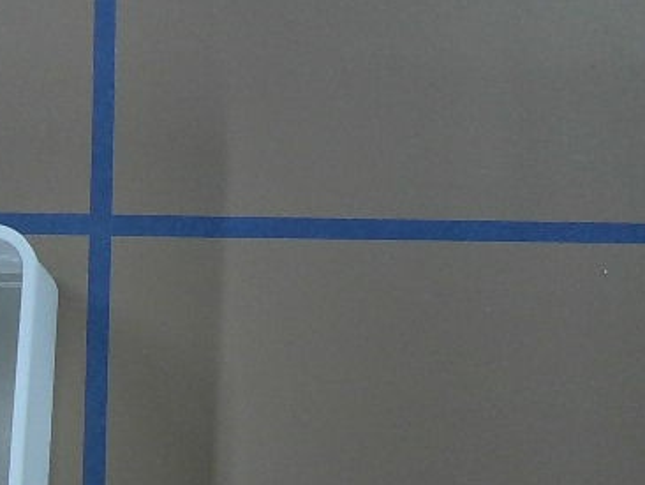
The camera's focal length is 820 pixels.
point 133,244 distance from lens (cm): 37.4
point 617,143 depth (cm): 41.3
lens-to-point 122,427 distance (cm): 36.6
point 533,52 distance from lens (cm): 41.1
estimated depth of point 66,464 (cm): 36.1
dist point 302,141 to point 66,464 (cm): 18.4
